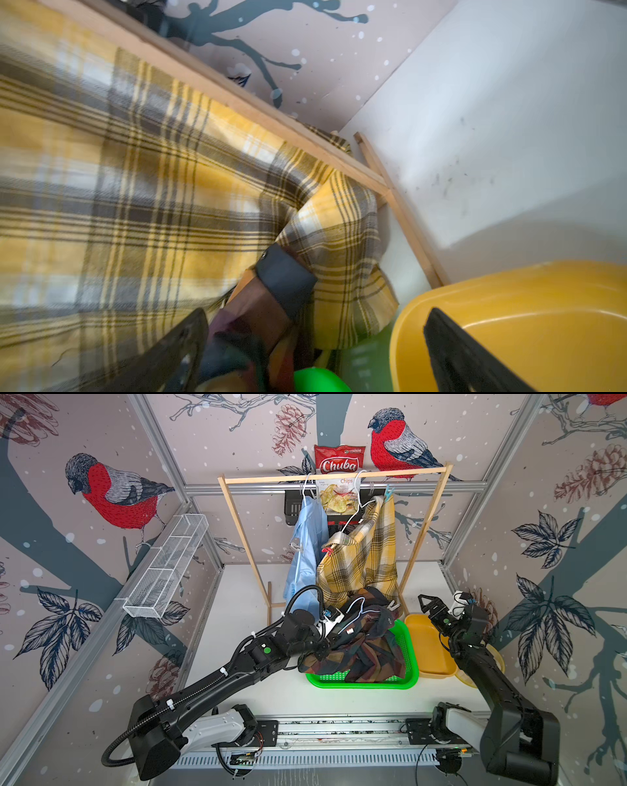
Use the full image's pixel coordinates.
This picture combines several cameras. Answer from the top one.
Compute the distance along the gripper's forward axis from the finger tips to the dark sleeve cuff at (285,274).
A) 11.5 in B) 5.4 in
B
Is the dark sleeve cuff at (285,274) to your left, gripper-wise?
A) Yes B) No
A
